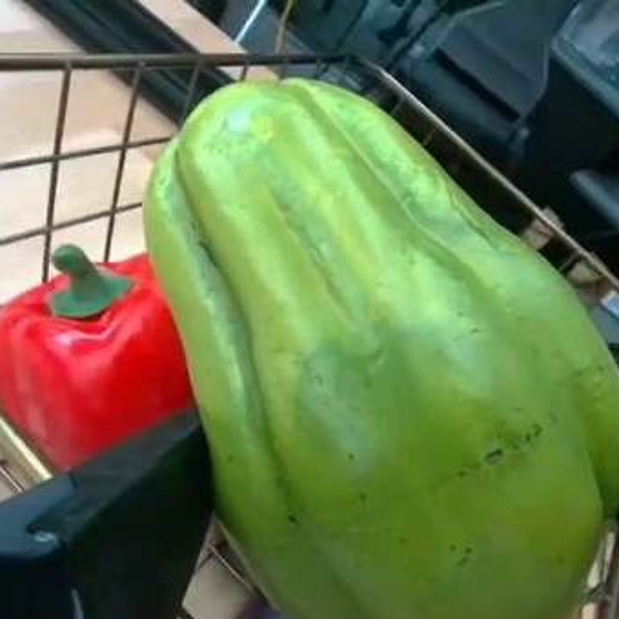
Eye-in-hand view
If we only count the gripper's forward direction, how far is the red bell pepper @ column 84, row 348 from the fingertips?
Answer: It's 6.3 cm.
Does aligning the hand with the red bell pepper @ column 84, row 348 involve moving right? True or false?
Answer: false
